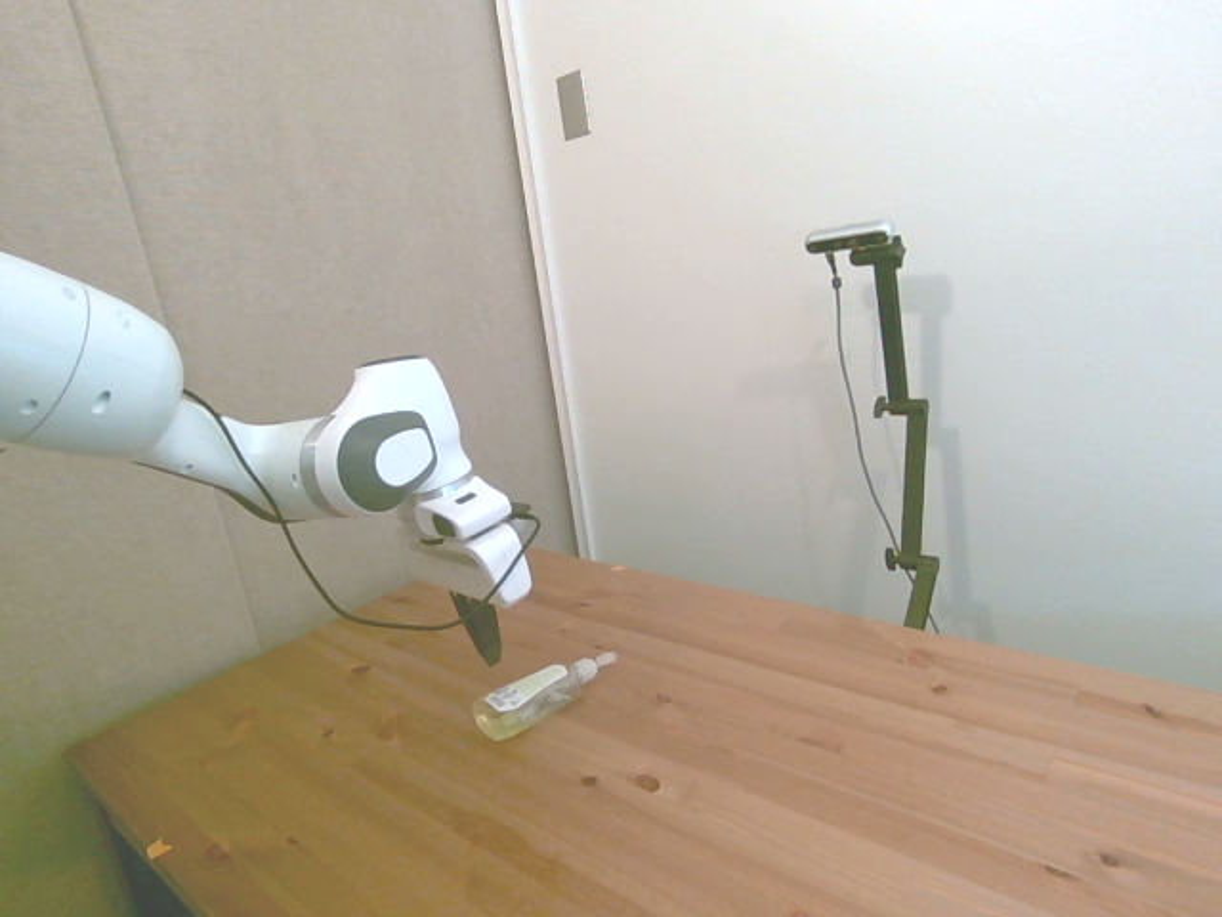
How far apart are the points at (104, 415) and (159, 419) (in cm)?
3.8
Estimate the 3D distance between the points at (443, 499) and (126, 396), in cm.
31.3
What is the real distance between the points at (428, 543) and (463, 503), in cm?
7.1
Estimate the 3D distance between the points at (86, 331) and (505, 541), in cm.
38.4
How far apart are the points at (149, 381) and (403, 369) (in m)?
0.249
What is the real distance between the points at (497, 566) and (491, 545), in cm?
2.1
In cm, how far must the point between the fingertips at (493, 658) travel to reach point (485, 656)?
1.6
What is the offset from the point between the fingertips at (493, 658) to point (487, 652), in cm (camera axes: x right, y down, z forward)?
-0.4, -1.1, -1.7
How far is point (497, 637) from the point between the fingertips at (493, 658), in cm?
2.9
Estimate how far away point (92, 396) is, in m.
0.463
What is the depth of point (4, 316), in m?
0.421
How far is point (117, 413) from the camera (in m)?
0.479
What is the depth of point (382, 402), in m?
0.691
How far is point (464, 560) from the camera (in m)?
0.768
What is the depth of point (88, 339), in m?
0.458
